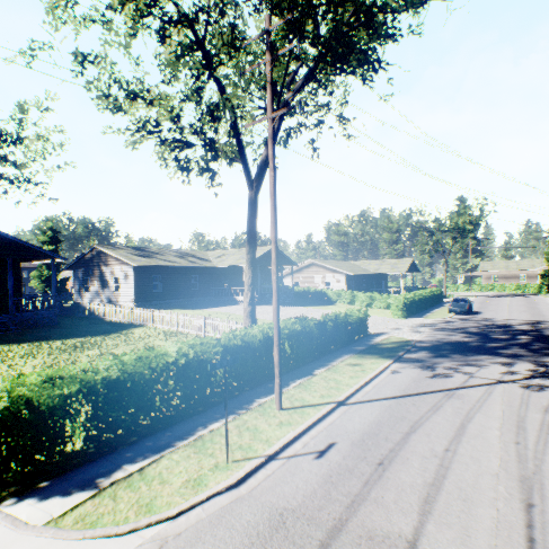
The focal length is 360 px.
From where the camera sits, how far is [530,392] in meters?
12.3

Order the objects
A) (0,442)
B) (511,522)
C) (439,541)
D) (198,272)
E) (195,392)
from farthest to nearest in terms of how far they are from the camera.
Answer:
(198,272)
(195,392)
(0,442)
(511,522)
(439,541)

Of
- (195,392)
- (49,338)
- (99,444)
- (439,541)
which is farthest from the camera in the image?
(49,338)

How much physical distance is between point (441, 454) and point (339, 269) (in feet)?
136

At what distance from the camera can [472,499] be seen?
6497 millimetres

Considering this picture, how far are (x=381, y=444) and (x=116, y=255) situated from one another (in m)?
30.1

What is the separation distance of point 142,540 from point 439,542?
464 centimetres

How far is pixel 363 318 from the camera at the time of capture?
23.5 meters

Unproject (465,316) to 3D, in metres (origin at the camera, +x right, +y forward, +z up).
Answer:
(18.31, 34.83, -4.13)

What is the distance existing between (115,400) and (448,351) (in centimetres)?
1684

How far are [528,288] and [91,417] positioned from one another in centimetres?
7801

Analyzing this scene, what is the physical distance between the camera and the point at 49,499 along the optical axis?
21.7 feet

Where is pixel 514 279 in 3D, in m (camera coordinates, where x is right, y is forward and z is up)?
(51.98, 78.80, -1.24)

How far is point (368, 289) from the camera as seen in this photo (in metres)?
56.9

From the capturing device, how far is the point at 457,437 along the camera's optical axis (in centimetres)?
901

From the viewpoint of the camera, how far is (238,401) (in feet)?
38.6

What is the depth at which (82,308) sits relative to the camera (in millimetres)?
29882

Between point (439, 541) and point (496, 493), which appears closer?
point (439, 541)

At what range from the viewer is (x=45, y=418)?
747 cm

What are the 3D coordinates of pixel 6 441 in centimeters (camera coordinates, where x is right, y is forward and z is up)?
(-518, 681, -324)

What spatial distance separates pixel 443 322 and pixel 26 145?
46.2 m

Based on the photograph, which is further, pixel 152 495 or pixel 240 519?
pixel 152 495
